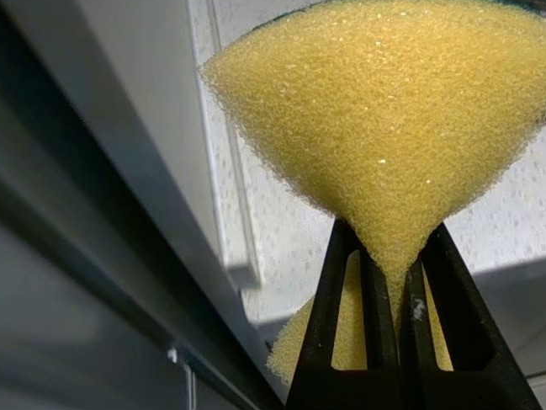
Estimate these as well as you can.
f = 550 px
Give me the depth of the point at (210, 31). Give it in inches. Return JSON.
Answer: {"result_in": 16.7}
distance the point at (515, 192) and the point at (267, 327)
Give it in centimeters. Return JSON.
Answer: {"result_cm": 19.4}
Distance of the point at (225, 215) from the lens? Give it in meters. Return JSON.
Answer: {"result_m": 0.338}
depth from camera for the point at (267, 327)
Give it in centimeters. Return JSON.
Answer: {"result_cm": 35.4}
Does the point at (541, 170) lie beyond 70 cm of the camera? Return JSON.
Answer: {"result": false}
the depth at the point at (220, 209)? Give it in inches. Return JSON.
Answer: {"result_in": 13.4}
